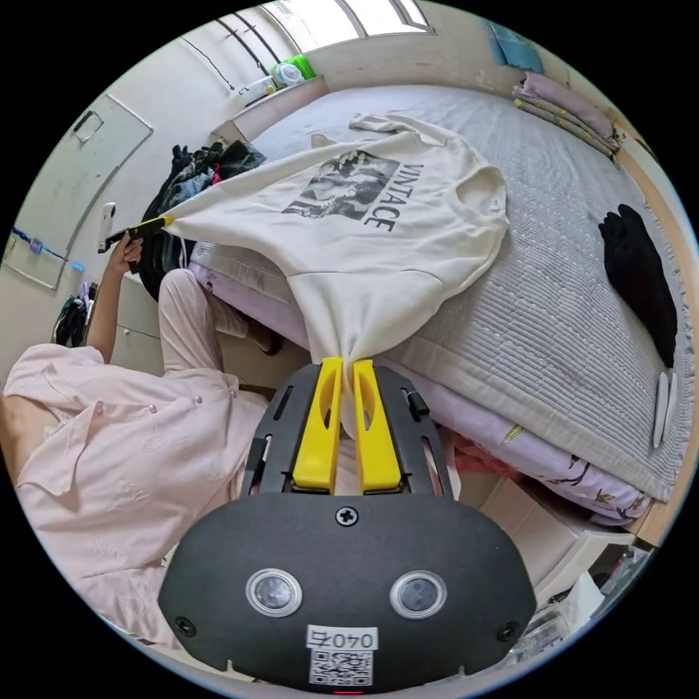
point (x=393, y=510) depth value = 4.4 centimetres
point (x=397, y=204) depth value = 24.4 centimetres
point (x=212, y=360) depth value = 43.2 centimetres
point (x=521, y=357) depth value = 17.7 centimetres
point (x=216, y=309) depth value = 48.8 centimetres
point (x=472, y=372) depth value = 19.6 centimetres
